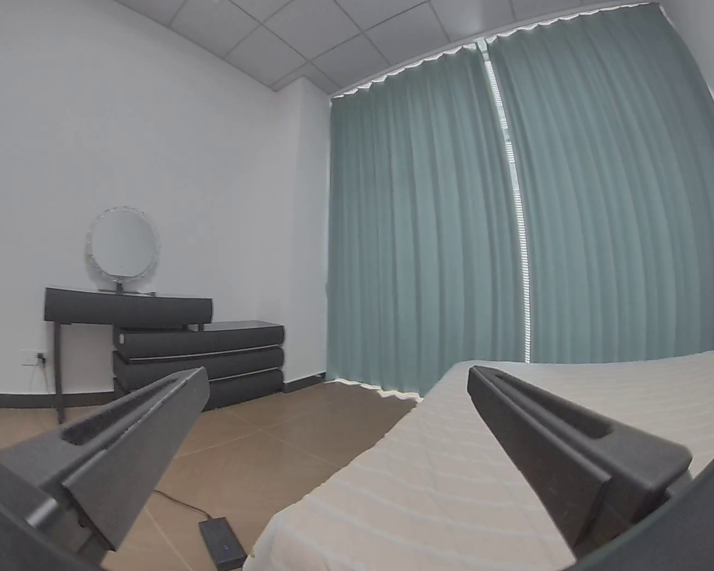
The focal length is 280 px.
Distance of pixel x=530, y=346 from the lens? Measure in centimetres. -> About 172.6 centimetres
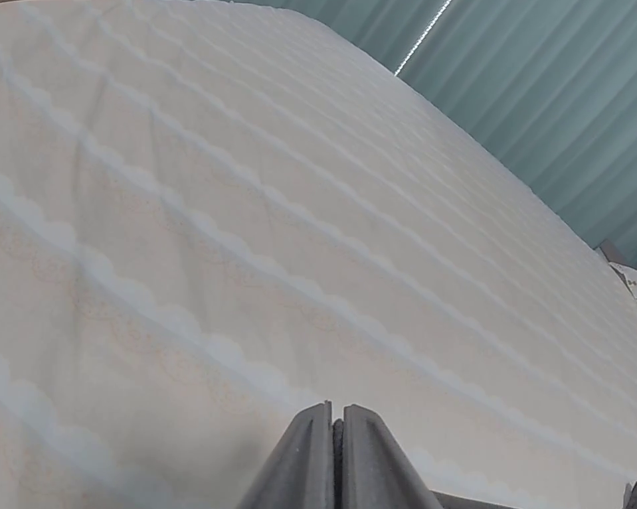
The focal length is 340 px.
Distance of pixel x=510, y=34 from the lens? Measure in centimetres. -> About 108.4 centimetres
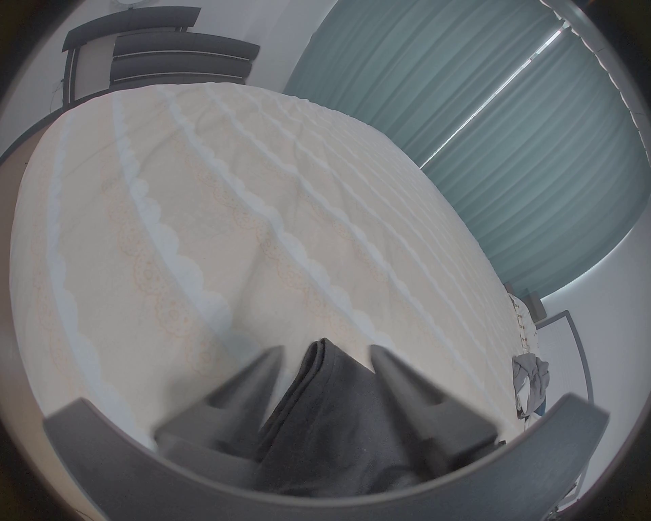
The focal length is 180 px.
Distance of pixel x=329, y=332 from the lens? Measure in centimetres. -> About 12.0 centimetres
